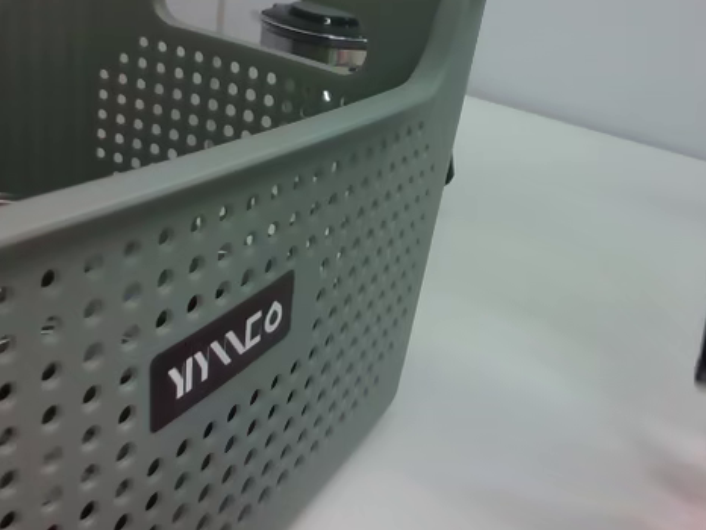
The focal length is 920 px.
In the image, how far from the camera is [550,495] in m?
0.361

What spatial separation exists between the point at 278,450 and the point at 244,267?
3.02 inches

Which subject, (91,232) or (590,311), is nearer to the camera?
(91,232)

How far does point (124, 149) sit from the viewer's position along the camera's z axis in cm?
46.3

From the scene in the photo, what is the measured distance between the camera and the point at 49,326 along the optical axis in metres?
0.182

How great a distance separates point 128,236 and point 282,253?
62 mm

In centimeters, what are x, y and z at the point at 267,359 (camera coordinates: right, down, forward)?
(-2.4, 2.6, 25.7)

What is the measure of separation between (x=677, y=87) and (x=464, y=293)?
446 millimetres

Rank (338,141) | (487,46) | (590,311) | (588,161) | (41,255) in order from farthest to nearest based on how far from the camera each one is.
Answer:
(487,46)
(588,161)
(590,311)
(338,141)
(41,255)

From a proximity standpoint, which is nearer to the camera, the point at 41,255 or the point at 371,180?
the point at 41,255

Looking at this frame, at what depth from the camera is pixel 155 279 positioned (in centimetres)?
20.2

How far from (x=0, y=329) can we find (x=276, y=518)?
154 mm

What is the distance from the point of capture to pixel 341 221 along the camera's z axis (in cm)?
27.1

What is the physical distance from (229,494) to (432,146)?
13.8 centimetres

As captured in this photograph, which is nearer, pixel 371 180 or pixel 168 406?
pixel 168 406

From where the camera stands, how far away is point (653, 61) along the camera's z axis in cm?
84.7

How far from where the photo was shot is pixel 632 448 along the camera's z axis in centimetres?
39.8

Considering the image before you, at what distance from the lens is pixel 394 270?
33.0cm

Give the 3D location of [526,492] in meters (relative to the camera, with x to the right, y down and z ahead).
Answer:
(0.068, 0.089, 0.361)

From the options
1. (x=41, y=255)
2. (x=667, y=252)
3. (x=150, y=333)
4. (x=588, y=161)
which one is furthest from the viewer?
(x=588, y=161)

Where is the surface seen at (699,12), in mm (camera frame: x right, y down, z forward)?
(309, -226, 815)

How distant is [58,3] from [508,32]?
0.560 metres

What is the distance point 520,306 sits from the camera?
0.508 meters
